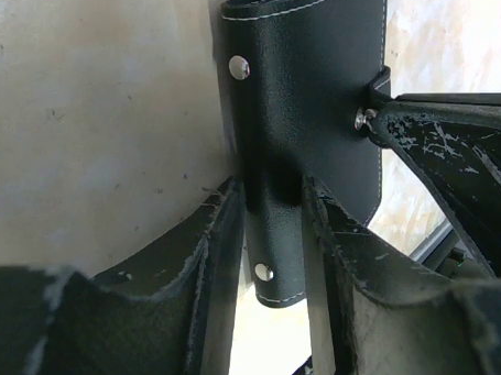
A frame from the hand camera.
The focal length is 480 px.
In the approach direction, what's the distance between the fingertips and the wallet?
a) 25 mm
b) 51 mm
a)
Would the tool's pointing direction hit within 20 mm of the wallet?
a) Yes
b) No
b)
